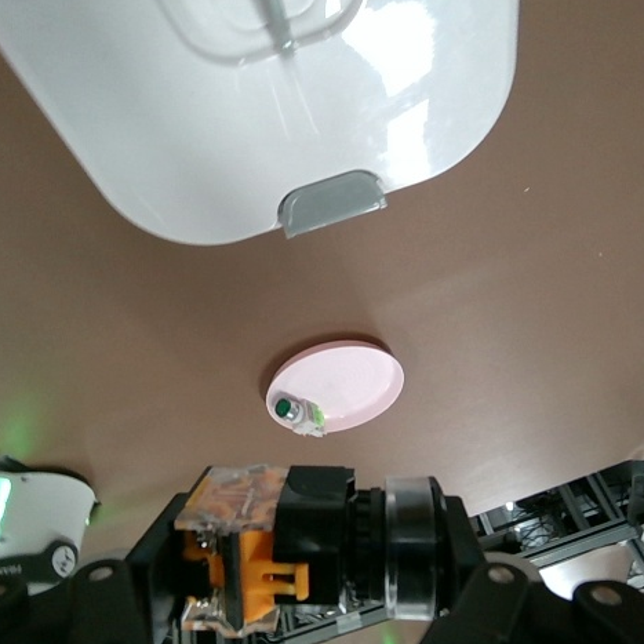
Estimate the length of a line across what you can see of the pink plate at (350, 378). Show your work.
Real span ≈ 18.3 cm
Opposite edges: (266, 399), (404, 374)
Span in the image = √((404 − 266)² + (399 − 374)²) = 140 px
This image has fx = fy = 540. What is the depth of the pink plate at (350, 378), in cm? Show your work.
Depth = focal length × real span / span in the image = 540 × 18.3 / 140 = 70.6 cm
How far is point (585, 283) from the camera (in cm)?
68.2
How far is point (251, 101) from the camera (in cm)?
26.4
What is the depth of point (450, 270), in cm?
60.9
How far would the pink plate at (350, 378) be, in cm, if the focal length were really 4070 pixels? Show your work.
Depth = focal length × real span / span in the image = 4070 × 18.3 / 140 = 532.0 cm
